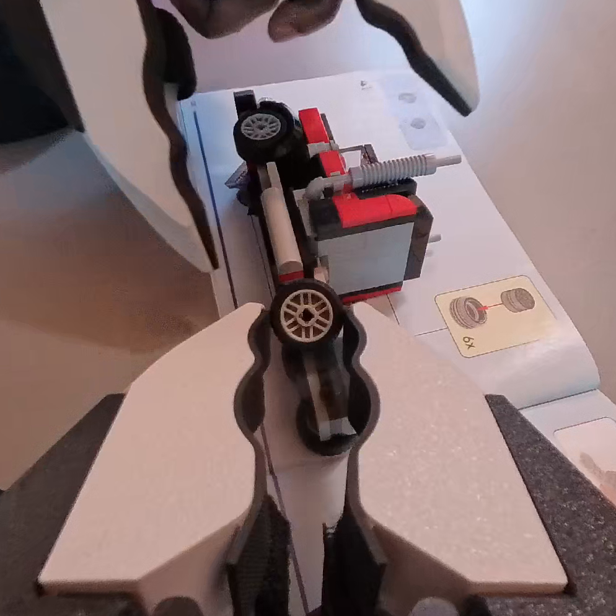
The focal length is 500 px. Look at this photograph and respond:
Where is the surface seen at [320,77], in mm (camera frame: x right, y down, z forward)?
(7, -121, 274)

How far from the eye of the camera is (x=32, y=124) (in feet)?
0.773

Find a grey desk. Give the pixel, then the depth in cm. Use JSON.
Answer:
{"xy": [589, 17], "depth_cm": 31.7}

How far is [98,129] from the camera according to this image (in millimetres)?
154

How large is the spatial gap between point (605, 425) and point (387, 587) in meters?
0.134

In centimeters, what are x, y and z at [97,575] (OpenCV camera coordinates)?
(-2.7, 3.4, 6.2)

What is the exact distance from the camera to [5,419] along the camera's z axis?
165 mm

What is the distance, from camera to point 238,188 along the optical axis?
0.716 feet

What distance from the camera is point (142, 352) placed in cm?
18.0

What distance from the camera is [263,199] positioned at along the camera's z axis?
173mm

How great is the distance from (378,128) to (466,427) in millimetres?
199

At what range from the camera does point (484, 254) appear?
21.0 cm

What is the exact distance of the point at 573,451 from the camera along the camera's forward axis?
0.162 m
